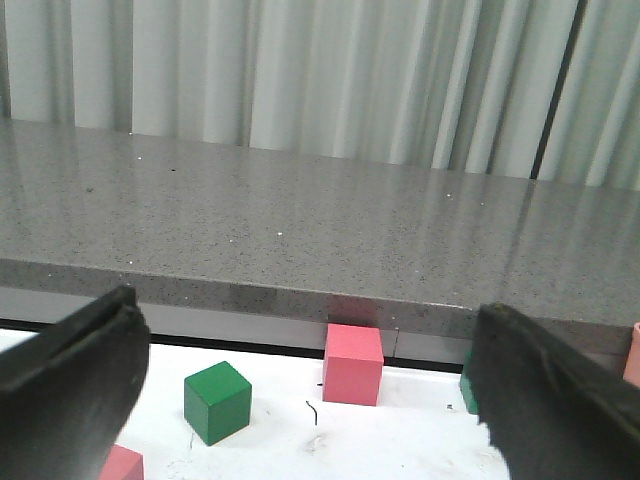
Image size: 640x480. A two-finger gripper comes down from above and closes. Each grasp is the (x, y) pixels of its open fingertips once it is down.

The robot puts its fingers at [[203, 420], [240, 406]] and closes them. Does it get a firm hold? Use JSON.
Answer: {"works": false, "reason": "too_narrow"}

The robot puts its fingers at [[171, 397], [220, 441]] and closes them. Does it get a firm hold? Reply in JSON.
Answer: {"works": true}

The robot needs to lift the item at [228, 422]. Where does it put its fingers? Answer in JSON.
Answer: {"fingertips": [[178, 401], [257, 412]]}

